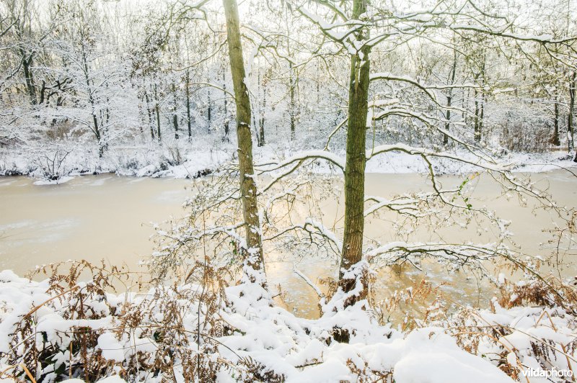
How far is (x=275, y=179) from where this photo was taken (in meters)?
4.55

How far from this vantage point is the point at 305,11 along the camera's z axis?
2.80 metres

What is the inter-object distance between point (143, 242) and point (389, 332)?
23.7ft

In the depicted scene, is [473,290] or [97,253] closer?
[473,290]

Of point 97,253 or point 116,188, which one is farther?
point 116,188

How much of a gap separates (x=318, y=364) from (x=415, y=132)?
3810 mm

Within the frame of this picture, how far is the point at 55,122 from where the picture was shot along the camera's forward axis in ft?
66.7

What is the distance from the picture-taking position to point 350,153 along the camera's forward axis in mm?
4152

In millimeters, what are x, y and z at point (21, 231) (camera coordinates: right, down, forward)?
(-8215, 1234, 8977)

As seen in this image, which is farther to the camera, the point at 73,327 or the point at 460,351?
the point at 73,327

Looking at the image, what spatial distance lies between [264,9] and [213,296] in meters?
3.61

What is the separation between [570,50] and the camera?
127 inches

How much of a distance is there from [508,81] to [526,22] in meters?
1.11

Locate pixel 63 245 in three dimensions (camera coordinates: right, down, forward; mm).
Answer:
(-6190, 1500, 8023)

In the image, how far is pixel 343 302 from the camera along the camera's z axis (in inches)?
148

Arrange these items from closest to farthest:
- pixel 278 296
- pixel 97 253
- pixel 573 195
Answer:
pixel 278 296
pixel 97 253
pixel 573 195

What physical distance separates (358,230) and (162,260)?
9.90 ft

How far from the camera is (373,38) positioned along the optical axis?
2.73 metres

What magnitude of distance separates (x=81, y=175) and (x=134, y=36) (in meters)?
11.5

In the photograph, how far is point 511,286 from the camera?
386 cm

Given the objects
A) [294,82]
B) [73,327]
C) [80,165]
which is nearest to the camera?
[73,327]

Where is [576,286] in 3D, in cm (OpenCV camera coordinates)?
(287, 95, 290)

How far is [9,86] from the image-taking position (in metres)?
17.3
